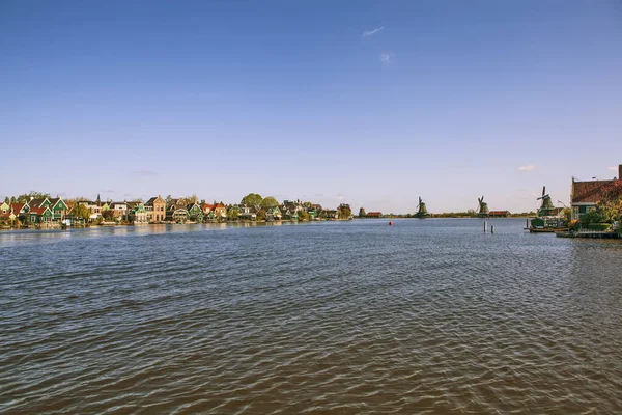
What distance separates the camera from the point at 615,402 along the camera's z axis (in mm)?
8078

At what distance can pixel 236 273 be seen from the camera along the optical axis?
26.5 meters

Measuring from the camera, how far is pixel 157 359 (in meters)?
10.5

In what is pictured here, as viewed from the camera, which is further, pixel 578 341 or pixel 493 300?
pixel 493 300

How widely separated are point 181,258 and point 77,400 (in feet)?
92.6

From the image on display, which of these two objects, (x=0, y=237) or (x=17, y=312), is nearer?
(x=17, y=312)

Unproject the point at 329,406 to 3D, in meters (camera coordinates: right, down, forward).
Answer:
(0.40, 4.37, 7.90)

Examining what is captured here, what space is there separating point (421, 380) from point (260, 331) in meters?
6.01

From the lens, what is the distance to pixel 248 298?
18234mm

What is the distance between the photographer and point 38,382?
29.8 ft

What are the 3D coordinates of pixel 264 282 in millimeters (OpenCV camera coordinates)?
(-2911, 4742, 22656)

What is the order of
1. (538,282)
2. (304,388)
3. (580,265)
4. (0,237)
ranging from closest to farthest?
1. (304,388)
2. (538,282)
3. (580,265)
4. (0,237)

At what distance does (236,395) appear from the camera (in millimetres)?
8391

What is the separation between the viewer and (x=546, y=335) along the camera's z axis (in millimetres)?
12375

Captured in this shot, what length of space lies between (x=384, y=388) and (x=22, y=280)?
25106 mm

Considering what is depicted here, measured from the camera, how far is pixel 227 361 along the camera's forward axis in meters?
10.3

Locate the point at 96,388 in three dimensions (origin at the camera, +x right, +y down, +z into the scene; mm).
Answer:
(-5216, 4408, 8750)

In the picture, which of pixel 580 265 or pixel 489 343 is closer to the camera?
pixel 489 343

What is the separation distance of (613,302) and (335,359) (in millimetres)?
15068

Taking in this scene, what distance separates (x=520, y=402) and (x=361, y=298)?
10463 mm

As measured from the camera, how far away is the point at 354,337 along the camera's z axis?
485 inches

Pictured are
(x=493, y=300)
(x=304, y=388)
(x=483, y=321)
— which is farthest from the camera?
(x=493, y=300)

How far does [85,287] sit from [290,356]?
644 inches
